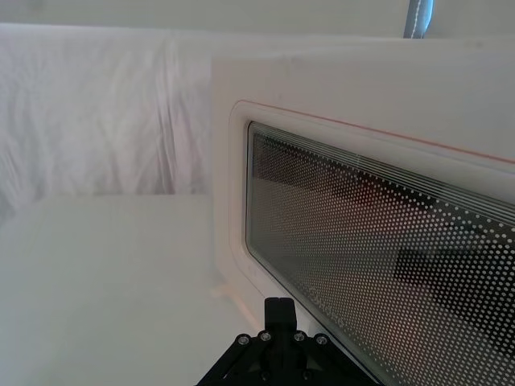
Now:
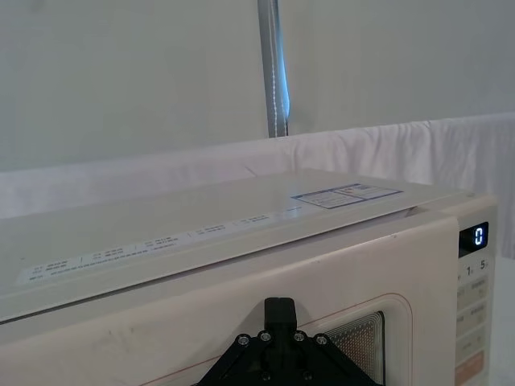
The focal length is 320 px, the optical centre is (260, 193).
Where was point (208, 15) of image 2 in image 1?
out of view
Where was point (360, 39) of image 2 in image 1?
out of view
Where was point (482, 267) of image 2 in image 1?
out of view
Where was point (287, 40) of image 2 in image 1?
out of view
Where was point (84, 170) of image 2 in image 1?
[263, 37]
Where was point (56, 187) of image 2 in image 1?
[243, 47]
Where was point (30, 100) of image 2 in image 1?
out of view
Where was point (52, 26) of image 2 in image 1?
out of view
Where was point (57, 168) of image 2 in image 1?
[245, 33]
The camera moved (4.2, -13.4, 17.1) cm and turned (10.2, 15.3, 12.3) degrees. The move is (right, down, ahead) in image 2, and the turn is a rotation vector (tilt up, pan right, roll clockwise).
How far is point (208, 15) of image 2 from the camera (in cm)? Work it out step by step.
Match in image 1: out of view, so can't triangulate
Depth by eye: about 73.5 cm
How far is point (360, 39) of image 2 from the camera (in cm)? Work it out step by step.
Match in image 1: out of view, so can't triangulate
Depth by eye: about 89.8 cm
